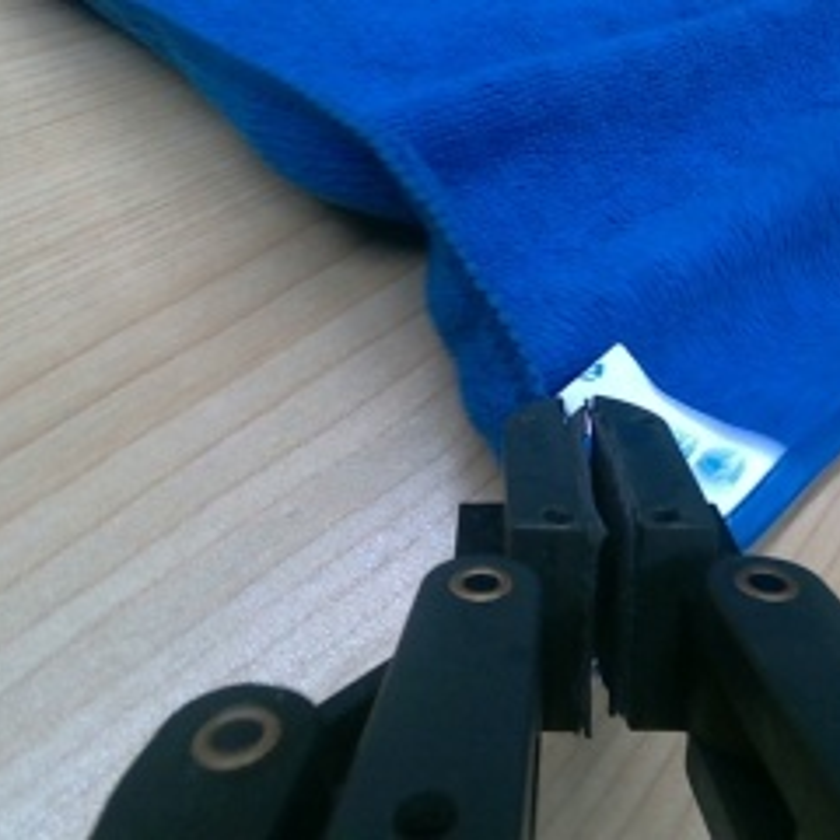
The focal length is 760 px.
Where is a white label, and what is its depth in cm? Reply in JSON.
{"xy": [729, 453], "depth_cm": 11.8}
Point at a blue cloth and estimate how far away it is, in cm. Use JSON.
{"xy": [750, 187], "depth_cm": 16.0}
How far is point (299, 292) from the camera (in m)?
0.148
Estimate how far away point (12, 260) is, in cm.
14.4
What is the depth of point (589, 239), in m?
0.148
